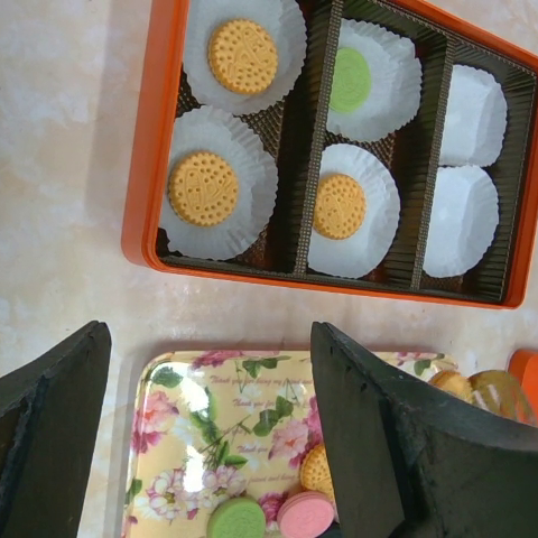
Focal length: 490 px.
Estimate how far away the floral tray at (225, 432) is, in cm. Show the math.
Real span ≈ 11.3 cm
Edge pixels: (222, 351), (222, 501)
Apparent span = 501 - 351 = 150 px
Depth = focal length * real span / apparent span = 490 * 11.3 / 150 = 36.9 cm
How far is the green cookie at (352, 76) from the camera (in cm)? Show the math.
Real span ≈ 4.5 cm
Edge pixels: (348, 112), (355, 51)
Apparent span = sqrt((355 - 348)^2 + (112 - 51)^2) = 61 px
Depth = focal length * real span / apparent span = 490 * 4.5 / 61 = 36.1 cm
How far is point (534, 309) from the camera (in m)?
0.490
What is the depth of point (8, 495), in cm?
7.5
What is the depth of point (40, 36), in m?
0.282
